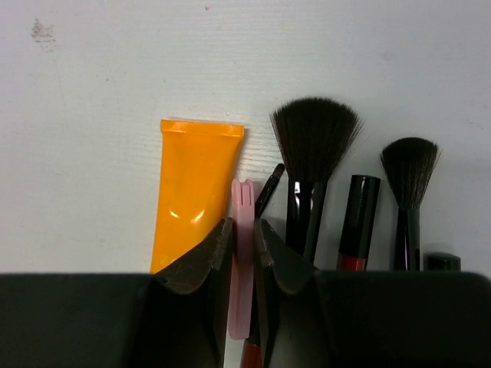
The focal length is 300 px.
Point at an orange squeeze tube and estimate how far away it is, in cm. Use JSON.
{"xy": [200, 151], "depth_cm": 15.6}
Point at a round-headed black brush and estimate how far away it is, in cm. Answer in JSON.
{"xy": [410, 159], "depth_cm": 13.6}
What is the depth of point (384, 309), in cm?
3.1
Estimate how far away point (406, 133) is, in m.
0.144
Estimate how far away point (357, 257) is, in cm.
13.9
